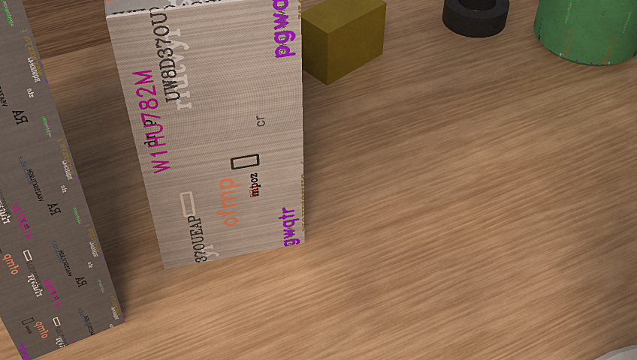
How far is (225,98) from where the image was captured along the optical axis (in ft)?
1.211

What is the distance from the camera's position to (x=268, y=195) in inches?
16.75

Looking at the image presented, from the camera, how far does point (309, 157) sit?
1.705 feet

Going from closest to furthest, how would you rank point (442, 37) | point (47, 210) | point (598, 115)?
point (47, 210) → point (598, 115) → point (442, 37)

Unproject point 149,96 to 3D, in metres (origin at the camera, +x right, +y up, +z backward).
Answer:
(-0.081, 0.040, -0.357)

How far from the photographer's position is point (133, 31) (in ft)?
1.083

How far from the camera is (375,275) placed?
447 mm

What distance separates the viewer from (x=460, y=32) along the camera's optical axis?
0.624 meters

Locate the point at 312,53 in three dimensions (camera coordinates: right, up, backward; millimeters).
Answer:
(-4, 97, -570)

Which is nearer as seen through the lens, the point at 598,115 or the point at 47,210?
the point at 47,210

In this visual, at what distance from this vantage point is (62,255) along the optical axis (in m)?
0.365

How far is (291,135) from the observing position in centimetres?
39.7

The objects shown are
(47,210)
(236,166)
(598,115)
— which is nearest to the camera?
(47,210)

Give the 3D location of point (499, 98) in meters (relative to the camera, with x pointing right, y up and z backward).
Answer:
(0.139, 0.062, -0.566)

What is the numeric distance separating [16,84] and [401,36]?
390 mm

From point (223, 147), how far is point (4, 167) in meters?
0.113

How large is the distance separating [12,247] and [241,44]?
0.470 feet

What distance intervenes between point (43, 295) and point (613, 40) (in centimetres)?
44.8

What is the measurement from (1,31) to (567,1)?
0.430 metres

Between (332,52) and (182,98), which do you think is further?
(332,52)

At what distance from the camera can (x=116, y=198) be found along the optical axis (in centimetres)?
49.1

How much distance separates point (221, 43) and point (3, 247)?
139 mm

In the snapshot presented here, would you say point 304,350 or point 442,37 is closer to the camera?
point 304,350
